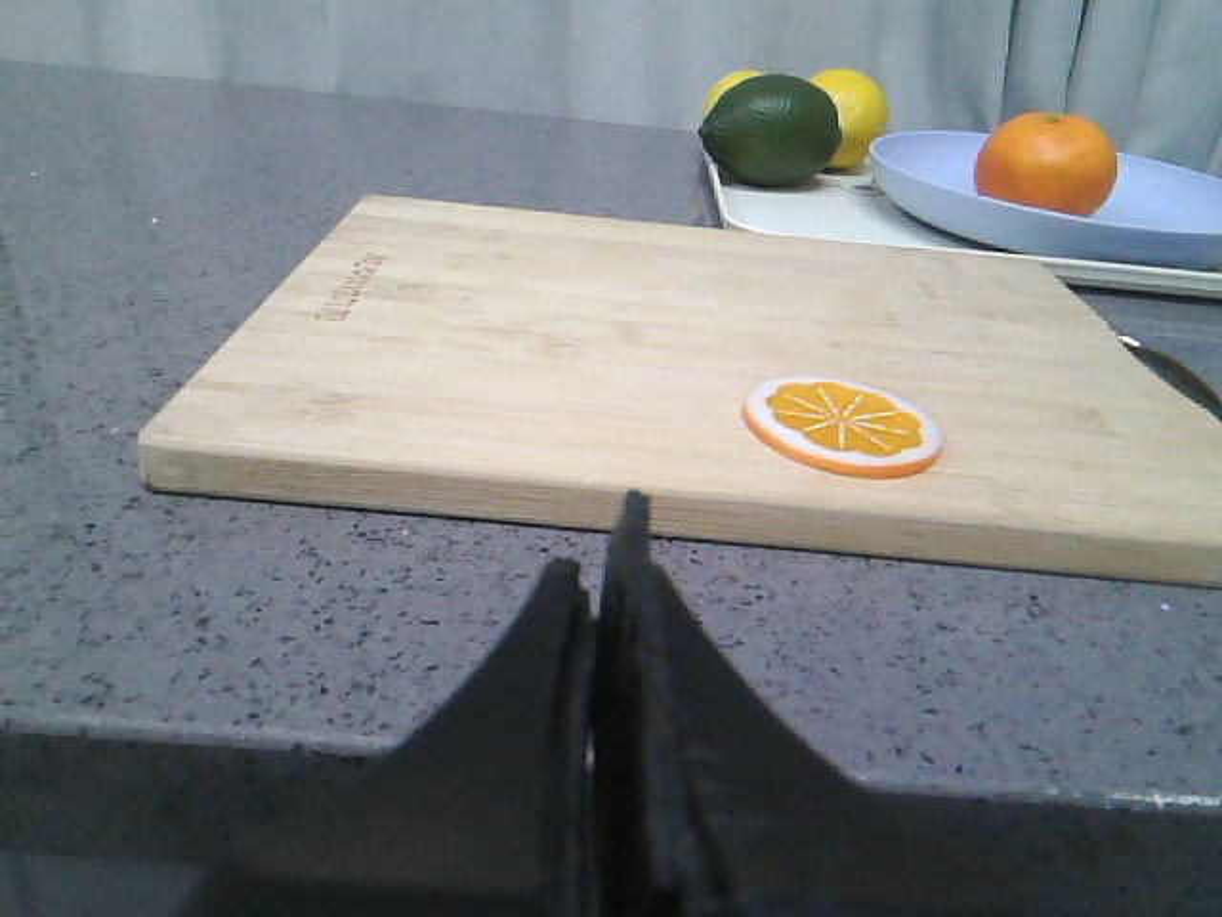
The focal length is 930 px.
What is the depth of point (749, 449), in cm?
27.1
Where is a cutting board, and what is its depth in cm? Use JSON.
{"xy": [468, 362], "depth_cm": 30.3}
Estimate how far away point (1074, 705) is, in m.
0.214
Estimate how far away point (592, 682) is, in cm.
11.6
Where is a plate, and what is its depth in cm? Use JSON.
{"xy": [1148, 201], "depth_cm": 60.2}
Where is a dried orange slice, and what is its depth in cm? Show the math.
Pixel: (833, 425)
Endpoints: (746, 402), (939, 451)
Span in pixels = √((939 - 746)² + (451 - 402)²) = 199 px
Physical span ≈ 5.7 cm
Distance = focal length · physical span / span in pixels = 930 · 5.7 / 199 = 26.6 cm
